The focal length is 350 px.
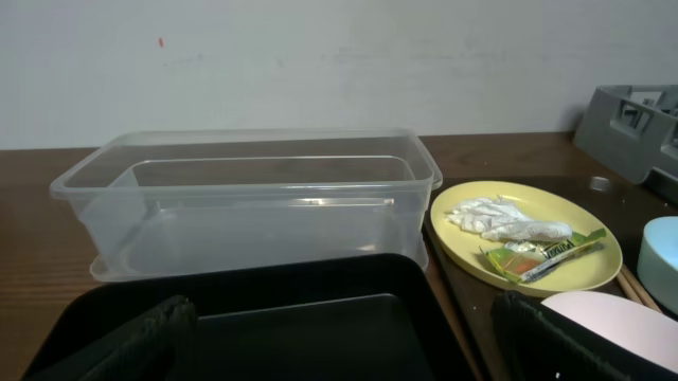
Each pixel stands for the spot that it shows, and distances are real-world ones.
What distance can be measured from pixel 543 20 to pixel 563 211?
1.108 feet

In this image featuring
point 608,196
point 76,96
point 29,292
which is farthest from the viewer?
point 76,96

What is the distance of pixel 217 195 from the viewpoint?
266 millimetres

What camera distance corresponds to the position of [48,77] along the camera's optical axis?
0.511 m

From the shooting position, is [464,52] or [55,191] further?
[464,52]

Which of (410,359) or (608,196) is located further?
(608,196)

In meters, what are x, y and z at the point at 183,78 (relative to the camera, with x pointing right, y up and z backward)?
(-0.246, 0.175, -0.532)

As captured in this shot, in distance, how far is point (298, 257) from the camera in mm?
319

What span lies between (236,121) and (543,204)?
0.470 meters

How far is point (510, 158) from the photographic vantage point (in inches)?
21.79

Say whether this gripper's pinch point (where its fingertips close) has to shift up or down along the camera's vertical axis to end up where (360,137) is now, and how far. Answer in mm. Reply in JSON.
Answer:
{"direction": "up", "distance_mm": 95}

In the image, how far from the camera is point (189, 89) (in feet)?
1.776

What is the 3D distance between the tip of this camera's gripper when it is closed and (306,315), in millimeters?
210

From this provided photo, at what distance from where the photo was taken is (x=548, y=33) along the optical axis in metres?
0.554

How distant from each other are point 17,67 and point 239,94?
1.038 ft

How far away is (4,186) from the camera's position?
47.1cm

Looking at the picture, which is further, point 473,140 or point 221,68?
point 473,140

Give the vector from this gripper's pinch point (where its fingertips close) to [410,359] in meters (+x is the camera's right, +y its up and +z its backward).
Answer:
(0.053, -0.093, -0.162)

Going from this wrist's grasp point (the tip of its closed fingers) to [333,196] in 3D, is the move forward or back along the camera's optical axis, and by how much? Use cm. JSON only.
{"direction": "forward", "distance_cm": 18.1}

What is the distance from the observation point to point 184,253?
309 millimetres

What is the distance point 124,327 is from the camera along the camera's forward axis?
0.075 m

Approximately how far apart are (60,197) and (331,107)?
0.402 meters

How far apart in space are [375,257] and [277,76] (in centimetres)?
36.9

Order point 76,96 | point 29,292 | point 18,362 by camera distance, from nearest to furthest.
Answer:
point 18,362 < point 29,292 < point 76,96

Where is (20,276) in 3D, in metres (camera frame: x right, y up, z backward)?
(-0.310, -0.083, -0.329)

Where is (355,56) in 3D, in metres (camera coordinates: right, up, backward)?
(0.022, 0.214, -0.544)

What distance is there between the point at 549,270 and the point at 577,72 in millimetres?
445
